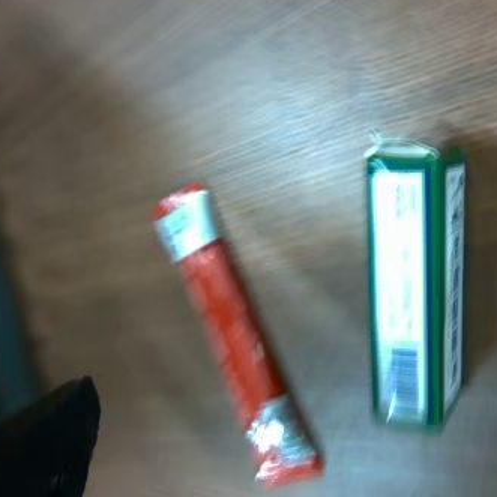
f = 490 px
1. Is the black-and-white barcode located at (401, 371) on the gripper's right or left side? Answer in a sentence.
For alignment with the black-and-white barcode located at (401, 371), the direction of travel is right.
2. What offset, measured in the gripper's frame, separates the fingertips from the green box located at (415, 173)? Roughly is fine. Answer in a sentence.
Relative to the jaws and in their own frame, the green box is 3 cm to the right, 2 cm up and 7 cm forward.
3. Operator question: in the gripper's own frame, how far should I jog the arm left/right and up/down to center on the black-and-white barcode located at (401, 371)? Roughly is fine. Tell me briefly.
Go 3 cm to the right and 4 cm down.
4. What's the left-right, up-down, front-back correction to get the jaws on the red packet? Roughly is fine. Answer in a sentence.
To bring the fingertips to the red packet, the gripper must move 1 cm to the left, 13 cm down and 9 cm forward.
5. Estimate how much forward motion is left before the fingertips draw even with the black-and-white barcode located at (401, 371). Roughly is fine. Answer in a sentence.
The along-axis distance from the fingertips to the black-and-white barcode located at (401, 371) works out to 5 cm.
